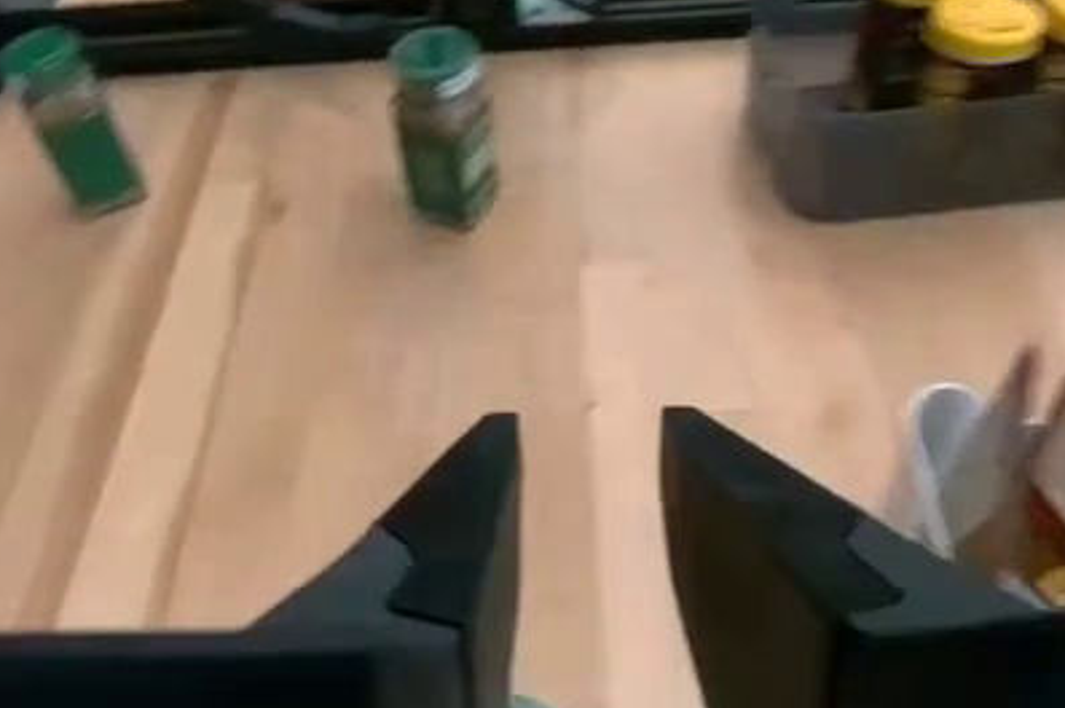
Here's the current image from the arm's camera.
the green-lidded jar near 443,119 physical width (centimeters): 5.0
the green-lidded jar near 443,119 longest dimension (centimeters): 11.4
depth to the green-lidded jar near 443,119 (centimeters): 45.1
